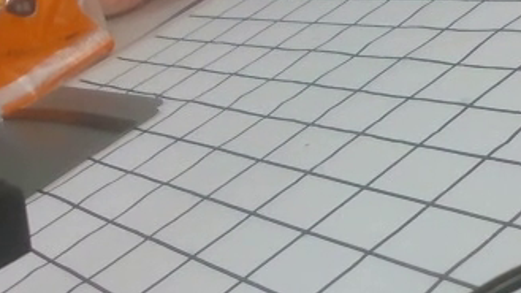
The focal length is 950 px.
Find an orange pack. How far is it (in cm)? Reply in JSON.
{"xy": [46, 35], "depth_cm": 82.3}
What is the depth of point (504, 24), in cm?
58.2
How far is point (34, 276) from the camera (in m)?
0.516
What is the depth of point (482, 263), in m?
0.384
